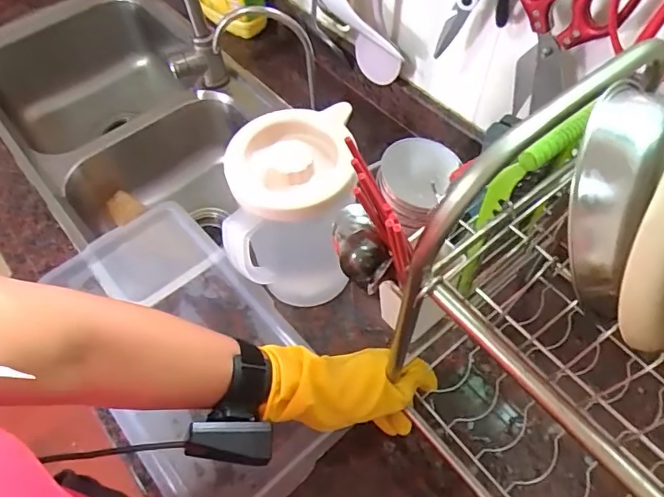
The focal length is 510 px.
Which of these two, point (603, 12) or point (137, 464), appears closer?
point (603, 12)

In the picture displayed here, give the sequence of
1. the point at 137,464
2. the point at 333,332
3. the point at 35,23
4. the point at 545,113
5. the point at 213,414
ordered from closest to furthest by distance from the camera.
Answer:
the point at 545,113 < the point at 213,414 < the point at 137,464 < the point at 333,332 < the point at 35,23

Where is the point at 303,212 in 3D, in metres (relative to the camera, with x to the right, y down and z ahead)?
(-0.027, -0.033, 0.469)

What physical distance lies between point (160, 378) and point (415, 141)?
43.3 centimetres

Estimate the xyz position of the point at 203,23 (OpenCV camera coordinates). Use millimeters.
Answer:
(-226, -395, 893)

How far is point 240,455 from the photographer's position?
423mm

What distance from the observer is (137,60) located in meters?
1.225

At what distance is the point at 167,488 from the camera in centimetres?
54.2

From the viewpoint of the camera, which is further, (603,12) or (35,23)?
(35,23)

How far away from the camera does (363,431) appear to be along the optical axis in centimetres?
56.3

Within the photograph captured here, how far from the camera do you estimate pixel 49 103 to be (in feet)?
3.959

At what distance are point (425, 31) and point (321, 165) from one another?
343 millimetres

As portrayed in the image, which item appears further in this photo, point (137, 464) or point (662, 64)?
point (137, 464)

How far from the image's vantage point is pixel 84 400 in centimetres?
37.5

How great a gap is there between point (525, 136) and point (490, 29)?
378 mm

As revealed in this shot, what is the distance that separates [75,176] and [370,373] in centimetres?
65.3

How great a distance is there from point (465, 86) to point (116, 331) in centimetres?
57.2

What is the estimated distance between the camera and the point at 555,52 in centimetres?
52.8

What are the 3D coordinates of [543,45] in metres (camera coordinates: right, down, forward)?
(0.216, -0.208, 0.519)

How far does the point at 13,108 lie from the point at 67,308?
1.108 m

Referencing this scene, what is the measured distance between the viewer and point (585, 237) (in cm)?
28.8

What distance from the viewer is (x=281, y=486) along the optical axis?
542 millimetres

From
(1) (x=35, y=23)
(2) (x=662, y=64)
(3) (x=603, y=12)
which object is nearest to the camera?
(2) (x=662, y=64)
